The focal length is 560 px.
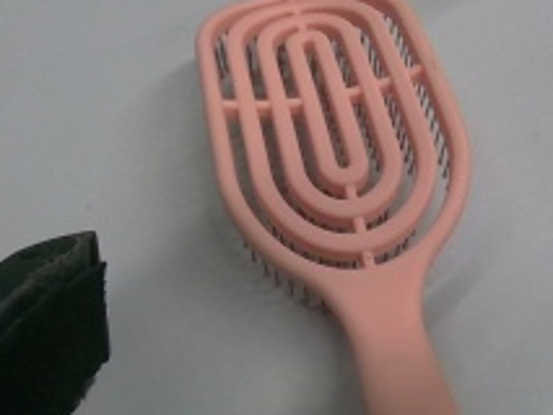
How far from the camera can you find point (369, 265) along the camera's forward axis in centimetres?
15.0

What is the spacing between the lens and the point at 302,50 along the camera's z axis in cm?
18.1

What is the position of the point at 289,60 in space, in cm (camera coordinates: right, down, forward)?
(0.5, -4.6, 17.9)

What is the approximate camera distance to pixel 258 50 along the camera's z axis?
0.182 m

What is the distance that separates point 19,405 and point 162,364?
0.315ft

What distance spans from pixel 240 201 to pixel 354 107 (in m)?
0.048

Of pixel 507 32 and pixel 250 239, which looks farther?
pixel 507 32

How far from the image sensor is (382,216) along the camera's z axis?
0.542 ft

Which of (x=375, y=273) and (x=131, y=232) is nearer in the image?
(x=375, y=273)

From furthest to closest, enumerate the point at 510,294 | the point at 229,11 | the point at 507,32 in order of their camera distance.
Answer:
the point at 507,32
the point at 229,11
the point at 510,294

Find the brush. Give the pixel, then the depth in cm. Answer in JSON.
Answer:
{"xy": [351, 203], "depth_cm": 15.5}

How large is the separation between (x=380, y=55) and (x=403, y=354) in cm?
9.3

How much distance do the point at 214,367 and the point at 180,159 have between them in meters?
0.075

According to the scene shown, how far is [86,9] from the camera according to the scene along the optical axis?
24.0cm

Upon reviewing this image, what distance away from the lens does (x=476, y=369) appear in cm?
16.1

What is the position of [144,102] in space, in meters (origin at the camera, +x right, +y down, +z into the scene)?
(-0.048, -0.039, 0.214)

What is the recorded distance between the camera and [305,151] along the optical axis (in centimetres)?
16.8

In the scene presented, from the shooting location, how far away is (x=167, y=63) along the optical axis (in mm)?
225
